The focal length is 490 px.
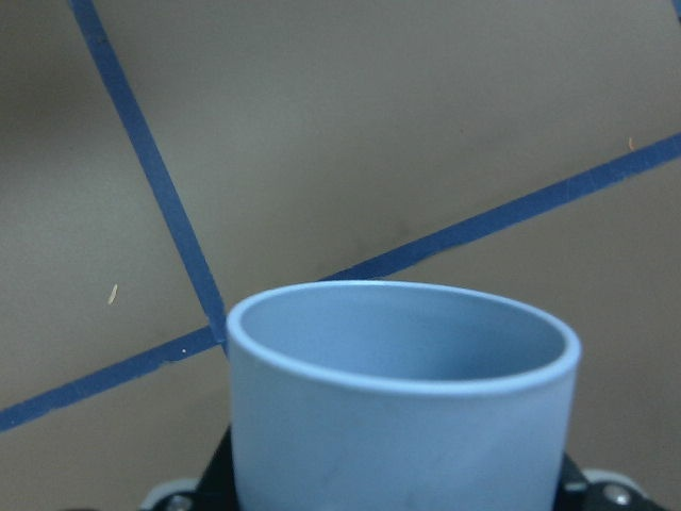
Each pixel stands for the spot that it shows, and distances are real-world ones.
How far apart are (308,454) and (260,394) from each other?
0.015m

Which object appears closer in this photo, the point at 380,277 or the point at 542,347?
the point at 542,347

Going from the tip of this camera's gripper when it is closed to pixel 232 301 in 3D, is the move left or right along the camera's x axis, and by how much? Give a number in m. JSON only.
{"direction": "left", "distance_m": 0.061}

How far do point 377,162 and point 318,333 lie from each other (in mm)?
97

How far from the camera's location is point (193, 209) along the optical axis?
220 millimetres

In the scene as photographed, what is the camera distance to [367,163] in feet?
0.711

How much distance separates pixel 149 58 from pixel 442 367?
0.592 feet

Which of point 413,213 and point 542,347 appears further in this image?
point 413,213

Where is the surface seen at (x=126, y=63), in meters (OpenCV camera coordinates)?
(-0.095, -0.086, 0.217)

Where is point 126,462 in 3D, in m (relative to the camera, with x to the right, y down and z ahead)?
(-0.100, 0.095, 0.228)

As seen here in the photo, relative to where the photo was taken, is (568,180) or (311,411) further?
(568,180)

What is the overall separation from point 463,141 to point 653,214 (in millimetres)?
89

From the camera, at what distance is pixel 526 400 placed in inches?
4.43

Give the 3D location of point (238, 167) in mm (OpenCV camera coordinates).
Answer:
(-45, -40, 218)

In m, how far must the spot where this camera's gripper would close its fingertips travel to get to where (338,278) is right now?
0.078

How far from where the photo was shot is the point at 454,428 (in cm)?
9.1

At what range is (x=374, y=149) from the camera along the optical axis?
0.709ft

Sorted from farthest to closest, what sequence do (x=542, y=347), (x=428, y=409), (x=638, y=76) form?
(x=638, y=76)
(x=542, y=347)
(x=428, y=409)

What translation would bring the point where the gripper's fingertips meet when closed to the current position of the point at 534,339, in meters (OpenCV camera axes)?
(0.053, -0.030, 0.005)

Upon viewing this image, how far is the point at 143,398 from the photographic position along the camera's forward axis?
0.741 ft

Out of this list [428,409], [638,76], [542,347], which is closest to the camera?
[428,409]

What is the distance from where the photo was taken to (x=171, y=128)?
21.8 centimetres

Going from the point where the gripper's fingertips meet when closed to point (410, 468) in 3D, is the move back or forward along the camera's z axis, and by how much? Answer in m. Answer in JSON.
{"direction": "back", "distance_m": 0.071}

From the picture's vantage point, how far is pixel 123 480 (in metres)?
0.228

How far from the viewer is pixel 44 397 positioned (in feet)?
0.745
